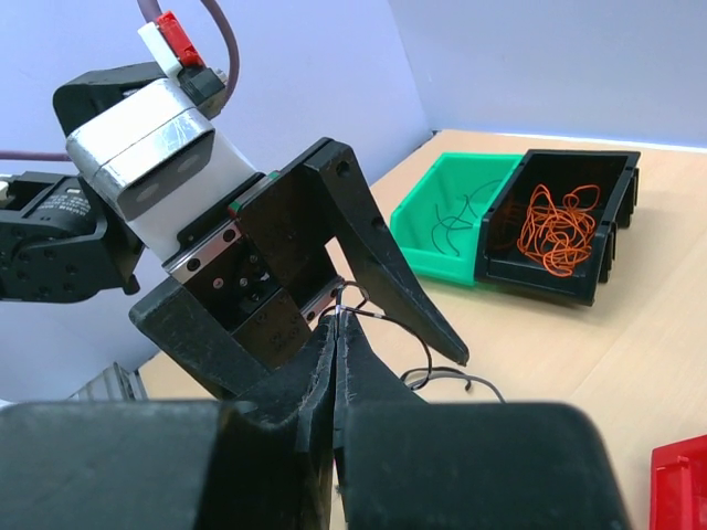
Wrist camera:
What's the depth of the spot at x=431, y=308 in this frame (cm)?

Approximately 21.5 cm

Which of the spot at x=359, y=267 and the spot at x=675, y=219 is at the front, depth-wise?

The spot at x=359, y=267

How far do you reckon the spot at x=359, y=267 is from the spot at x=504, y=285 (cm)?

Approximately 26.5 cm

